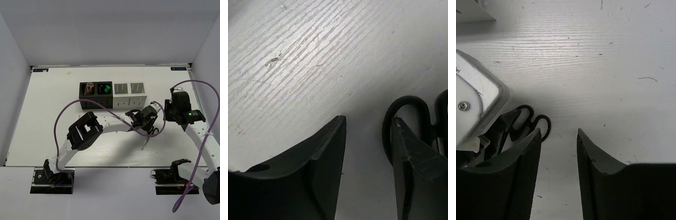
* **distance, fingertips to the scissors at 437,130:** 43 mm
